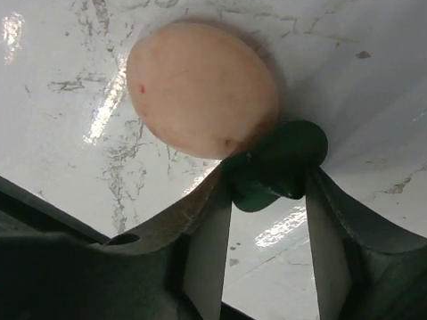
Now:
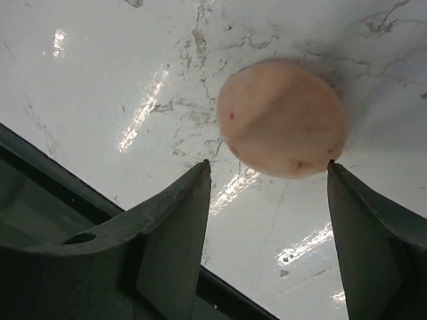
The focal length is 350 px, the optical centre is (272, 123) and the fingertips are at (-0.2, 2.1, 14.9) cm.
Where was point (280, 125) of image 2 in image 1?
[197, 97]
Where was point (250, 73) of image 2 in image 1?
[155, 36]
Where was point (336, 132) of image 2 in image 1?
[264, 103]
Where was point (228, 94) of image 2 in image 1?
[135, 63]
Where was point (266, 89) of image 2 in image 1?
[175, 55]
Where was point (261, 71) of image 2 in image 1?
[167, 33]
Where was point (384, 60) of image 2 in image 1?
[312, 14]
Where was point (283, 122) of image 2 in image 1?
[199, 94]
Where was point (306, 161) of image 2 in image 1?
[233, 138]
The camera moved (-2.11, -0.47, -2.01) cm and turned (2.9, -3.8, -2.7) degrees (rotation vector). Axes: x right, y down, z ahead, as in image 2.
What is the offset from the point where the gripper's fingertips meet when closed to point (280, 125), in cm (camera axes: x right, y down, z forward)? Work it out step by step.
In image 1: (197, 97)
Lens distortion: small
With the camera's turn undone = (197, 97) rotated by (-2.9, 3.8, 2.7) degrees = (222, 112)
Parallax in x = 222 - 280 = -58 px
Pixels from centre = 222 - 272 = -50 px
Depth = (focal length · move right - pixels from centre · move ahead) / parallax = (350 · (-2.11) - (-50) · (-2.01)) / (-58) = (-738.5 - 100.5) / (-58) = -839 / (-58) = 14.5 cm
Right of the camera = (x - centre x) · depth / focal length = (280 - 272) · 14.5 / 350 = 0.3 cm
Down from the camera = (y - centre y) · depth / focal length = (125 - 123) · 14.5 / 350 = 0.1 cm
Offset = (right, down, depth) - fingertips = (0.3, 0.1, 14.5) - (-0.2, 2.1, 14.9) = (0.5, -2.0, -0.4) cm
Between the fingers? maybe
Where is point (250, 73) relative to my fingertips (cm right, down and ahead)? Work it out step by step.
In image 1: (155, 36)
Lens distortion: small
With the camera's turn undone = (155, 36) rotated by (-2.9, 3.8, 2.7) degrees = (185, 51)
Parallax in x = 185 - 250 = -65 px
Pixels from centre = 185 - 272 = -87 px
Depth = (focal length · move right - pixels from centre · move ahead) / parallax = (350 · (-2.11) - (-87) · (-2.01)) / (-65) = (-738.5 - 174.87) / (-65) = -913.37 / (-65) = 14.1 cm
Right of the camera = (x - centre x) · depth / focal length = (250 - 272) · 14.1 / 350 = -0.9 cm
Down from the camera = (y - centre y) · depth / focal length = (73 - 123) · 14.1 / 350 = -2.0 cm
Offset = (right, down, depth) - fingertips = (-0.9, -2.0, 14.1) - (-0.2, 2.1, 14.9) = (-0.7, -4.1, -0.8) cm
Between the fingers? no
